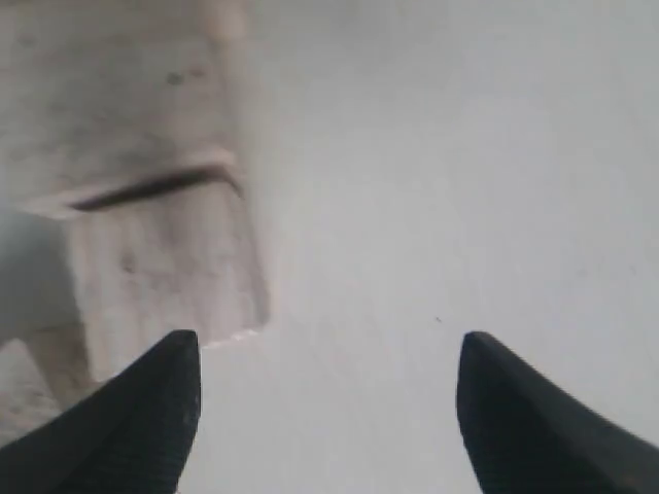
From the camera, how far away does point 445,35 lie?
215mm

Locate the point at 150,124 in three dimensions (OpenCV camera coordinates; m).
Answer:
(-0.050, -0.029, 0.145)

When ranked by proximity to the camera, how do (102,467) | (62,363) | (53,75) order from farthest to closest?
(62,363)
(53,75)
(102,467)

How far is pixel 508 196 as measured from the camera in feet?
0.690

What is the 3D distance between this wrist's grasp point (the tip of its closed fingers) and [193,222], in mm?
64

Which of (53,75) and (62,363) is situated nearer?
(53,75)

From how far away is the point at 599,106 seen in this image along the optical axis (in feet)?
0.707

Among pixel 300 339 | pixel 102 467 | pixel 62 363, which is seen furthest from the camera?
pixel 300 339

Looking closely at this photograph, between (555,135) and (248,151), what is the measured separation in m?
0.128

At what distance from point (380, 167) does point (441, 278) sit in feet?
0.169

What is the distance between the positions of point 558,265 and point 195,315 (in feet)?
0.481

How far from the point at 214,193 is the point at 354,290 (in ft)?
0.249

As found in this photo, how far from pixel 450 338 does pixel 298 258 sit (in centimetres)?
6.9

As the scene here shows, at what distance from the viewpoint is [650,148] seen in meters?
0.215

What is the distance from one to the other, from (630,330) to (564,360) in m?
0.030

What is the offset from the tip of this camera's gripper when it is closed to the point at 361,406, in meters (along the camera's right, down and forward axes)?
(0.012, 0.037, 0.080)

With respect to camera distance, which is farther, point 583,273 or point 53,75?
point 583,273

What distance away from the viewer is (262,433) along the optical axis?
0.198 m

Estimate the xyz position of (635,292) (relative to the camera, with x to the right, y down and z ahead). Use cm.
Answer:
(12.6, 2.7, 21.0)

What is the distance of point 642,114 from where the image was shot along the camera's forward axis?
216 mm

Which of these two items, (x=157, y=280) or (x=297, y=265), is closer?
(x=157, y=280)

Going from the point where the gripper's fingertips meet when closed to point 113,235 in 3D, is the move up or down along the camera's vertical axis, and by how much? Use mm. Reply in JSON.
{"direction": "up", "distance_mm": 31}

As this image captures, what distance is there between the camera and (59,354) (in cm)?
17.2

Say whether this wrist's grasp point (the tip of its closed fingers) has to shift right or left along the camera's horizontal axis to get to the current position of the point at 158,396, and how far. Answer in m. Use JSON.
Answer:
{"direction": "left", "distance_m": 0.032}

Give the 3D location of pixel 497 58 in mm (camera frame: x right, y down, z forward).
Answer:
(72, -71, 215)

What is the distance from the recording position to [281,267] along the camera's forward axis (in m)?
0.203

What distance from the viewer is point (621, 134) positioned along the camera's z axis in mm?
215
